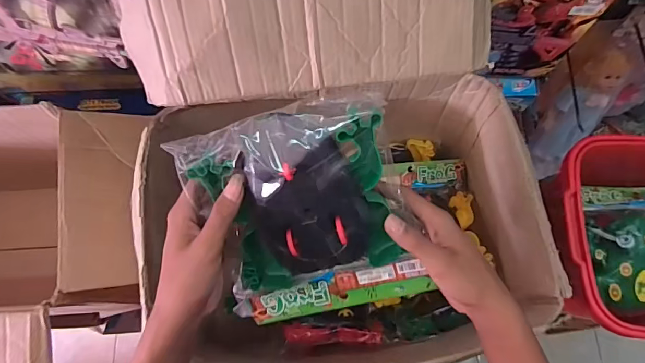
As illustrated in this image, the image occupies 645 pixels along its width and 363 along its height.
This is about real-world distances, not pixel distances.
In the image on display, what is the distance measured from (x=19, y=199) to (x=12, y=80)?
0.305m

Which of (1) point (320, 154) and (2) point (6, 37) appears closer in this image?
(1) point (320, 154)

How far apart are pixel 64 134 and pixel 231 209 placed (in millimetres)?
378

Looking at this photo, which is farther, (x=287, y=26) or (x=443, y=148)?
(x=443, y=148)

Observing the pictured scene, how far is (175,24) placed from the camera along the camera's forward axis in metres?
0.459

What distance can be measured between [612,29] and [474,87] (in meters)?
0.497

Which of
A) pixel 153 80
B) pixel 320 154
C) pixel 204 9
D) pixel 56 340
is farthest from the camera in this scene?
pixel 56 340

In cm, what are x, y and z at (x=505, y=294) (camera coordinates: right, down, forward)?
(15.2, 9.4, 34.1)

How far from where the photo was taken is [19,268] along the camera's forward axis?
880 millimetres

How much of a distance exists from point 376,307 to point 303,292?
0.917 ft

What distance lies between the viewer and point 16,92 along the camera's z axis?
0.834 metres

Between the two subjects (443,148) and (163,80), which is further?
(443,148)

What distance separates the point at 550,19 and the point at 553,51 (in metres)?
0.076

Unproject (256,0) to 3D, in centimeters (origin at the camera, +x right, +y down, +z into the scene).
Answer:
(-7.3, -20.0, 45.4)

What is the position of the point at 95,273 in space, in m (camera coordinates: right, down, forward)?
(-0.299, 0.121, 0.542)

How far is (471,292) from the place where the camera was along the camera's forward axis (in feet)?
1.105

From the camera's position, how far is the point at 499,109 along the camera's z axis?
0.500 meters

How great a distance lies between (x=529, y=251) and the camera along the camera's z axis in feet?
1.569

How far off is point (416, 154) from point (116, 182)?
477 mm

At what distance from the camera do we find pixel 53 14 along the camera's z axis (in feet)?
1.789

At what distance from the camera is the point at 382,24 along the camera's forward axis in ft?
1.572

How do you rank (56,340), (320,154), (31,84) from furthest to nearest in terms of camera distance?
1. (56,340)
2. (31,84)
3. (320,154)

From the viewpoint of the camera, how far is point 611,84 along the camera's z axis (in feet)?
2.949
